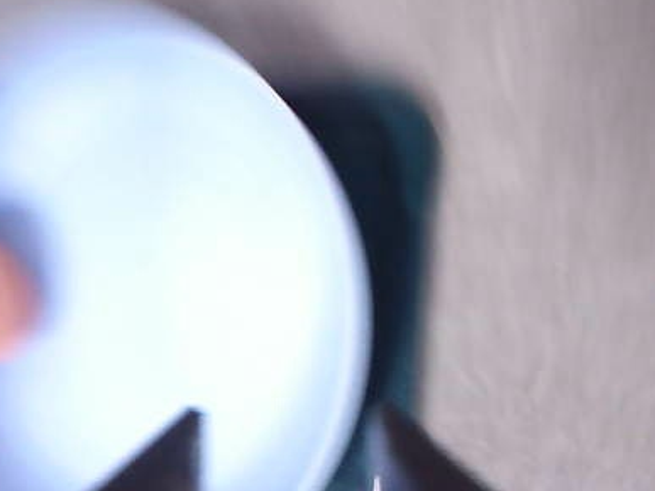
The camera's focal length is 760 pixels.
1. How far away from the viewer does point (146, 410) sit? (in mm)
270
2. How far away does point (65, 254) sit from the point where this was shot? (in mm)
276
3. Say the depth of point (136, 331). (in mm)
269
